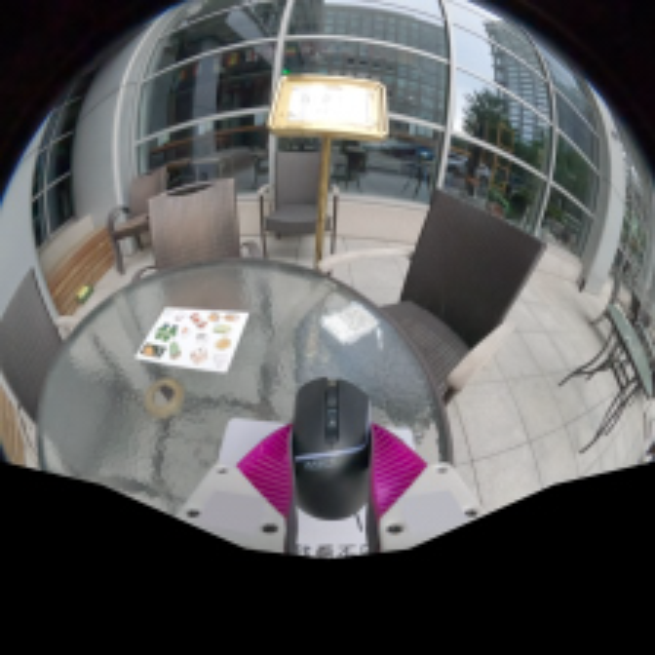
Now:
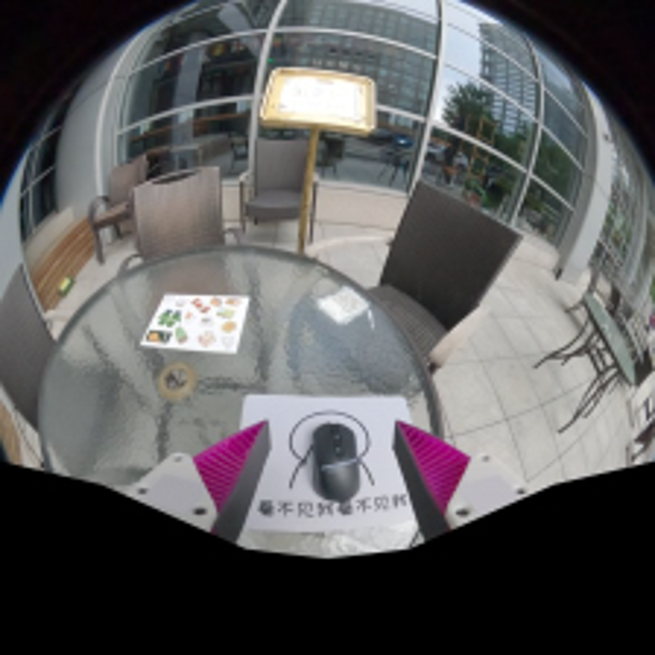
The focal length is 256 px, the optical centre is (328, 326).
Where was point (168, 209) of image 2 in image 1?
[183, 221]
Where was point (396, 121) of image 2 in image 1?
[415, 131]
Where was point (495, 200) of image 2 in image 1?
[518, 211]
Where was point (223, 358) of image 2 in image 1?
[213, 376]
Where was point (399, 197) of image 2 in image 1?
[422, 210]
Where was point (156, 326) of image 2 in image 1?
[152, 340]
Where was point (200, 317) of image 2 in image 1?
[196, 332]
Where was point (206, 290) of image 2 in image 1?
[207, 305]
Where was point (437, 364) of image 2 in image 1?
[455, 386]
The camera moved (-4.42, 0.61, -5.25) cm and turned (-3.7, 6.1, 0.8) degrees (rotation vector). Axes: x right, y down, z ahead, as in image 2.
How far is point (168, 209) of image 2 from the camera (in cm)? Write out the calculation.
Match in image 1: (183, 221)
Lens distortion: too large to triangulate
Estimated depth: about 99.8 cm
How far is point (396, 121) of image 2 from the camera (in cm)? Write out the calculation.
Match in image 1: (415, 131)
Lens distortion: too large to triangulate
Estimated depth: about 197.1 cm
